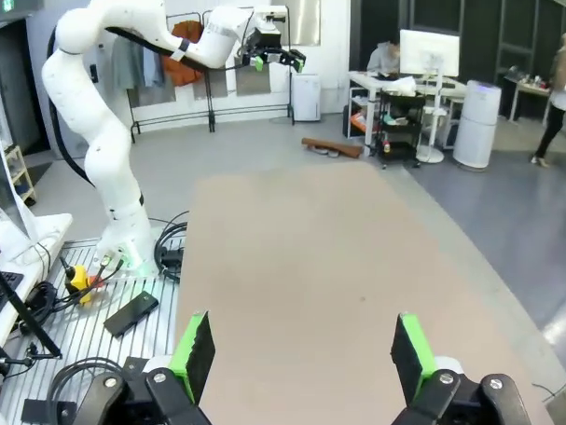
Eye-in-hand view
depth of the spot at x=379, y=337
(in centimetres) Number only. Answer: 54.2
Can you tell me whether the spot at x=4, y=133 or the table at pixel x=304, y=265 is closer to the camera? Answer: table at pixel x=304, y=265
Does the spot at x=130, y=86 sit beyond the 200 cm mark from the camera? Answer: Yes.
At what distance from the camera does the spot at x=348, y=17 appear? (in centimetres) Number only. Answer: 372.2
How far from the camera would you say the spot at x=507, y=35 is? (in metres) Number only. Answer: 3.843
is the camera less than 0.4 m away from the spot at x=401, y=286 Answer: No.
